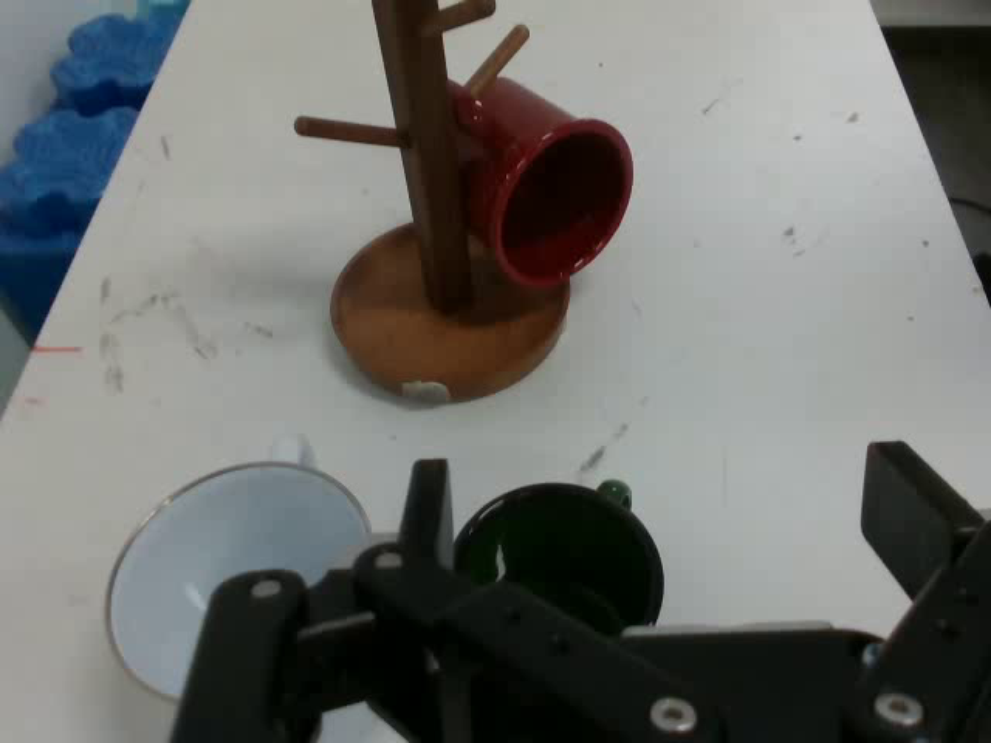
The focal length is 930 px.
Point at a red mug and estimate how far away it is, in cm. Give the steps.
Pixel: (545, 174)
Endpoints: (538, 96), (561, 282)
Span in pixels = sqrt((561 - 538)^2 + (282 - 96)^2) = 187 px
Physical span ≈ 10.7 cm
Depth = focal length * physical span / span in pixels = 930 * 10.7 / 187 = 53.2 cm
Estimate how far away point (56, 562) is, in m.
0.483
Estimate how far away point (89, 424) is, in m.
0.537
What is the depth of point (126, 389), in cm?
55.2
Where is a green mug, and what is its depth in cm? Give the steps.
Pixel: (569, 542)
Endpoints: (484, 507), (664, 579)
Span in pixels = sqrt((664 - 484)^2 + (579 - 507)^2) = 194 px
Physical span ≈ 8.2 cm
Depth = focal length * physical span / span in pixels = 930 * 8.2 / 194 = 39.3 cm
